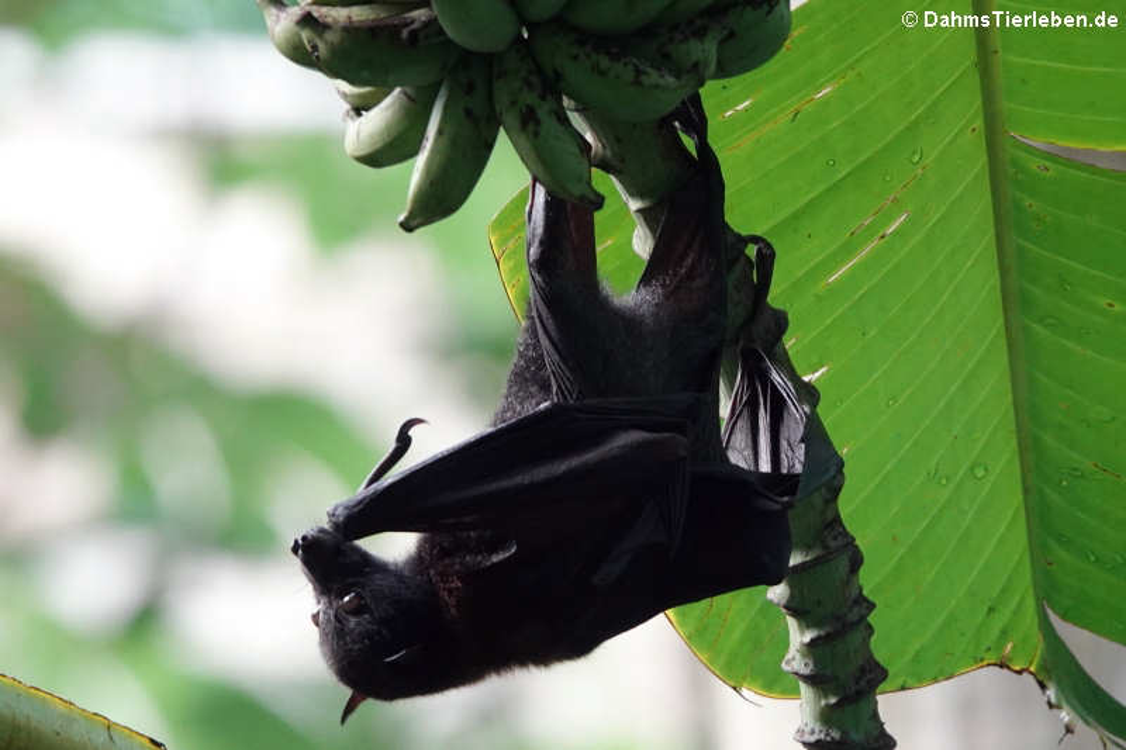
The estimated length of the black bat at x=567, y=477 is 26.9 centimetres.
Relative to the camera, the black bat at x=567, y=477 sits at a depth of 77.0 centimetres.
